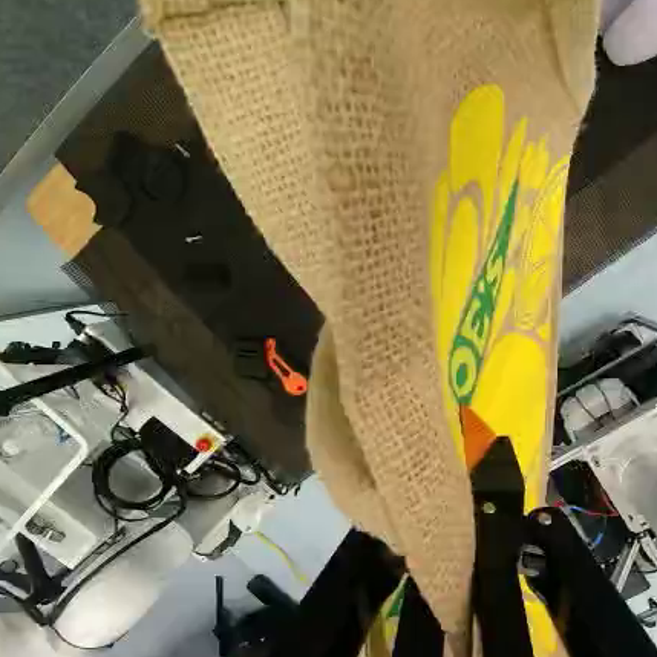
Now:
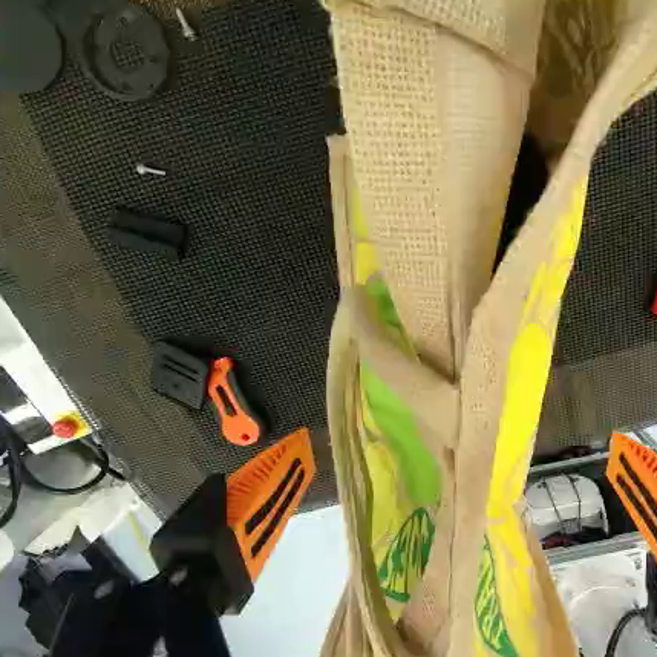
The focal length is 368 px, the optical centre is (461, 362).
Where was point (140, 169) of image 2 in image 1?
[188, 239]
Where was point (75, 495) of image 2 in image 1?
[224, 497]
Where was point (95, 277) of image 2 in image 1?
[186, 315]
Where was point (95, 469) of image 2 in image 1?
[233, 482]
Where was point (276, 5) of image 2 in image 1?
hidden
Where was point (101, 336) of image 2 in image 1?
[200, 352]
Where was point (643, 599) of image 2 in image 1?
out of view
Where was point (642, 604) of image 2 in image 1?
out of view
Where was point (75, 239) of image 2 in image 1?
[169, 296]
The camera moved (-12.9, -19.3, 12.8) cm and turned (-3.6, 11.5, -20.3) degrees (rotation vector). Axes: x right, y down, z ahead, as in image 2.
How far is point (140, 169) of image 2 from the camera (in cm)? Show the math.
Same point in image 1: (188, 239)
Lens distortion: too large to triangulate
Estimated depth ≈ 31.9 cm
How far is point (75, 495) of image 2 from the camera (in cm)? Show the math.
Same point in image 1: (224, 497)
Lens distortion: too large to triangulate
Estimated depth ≈ 60.9 cm
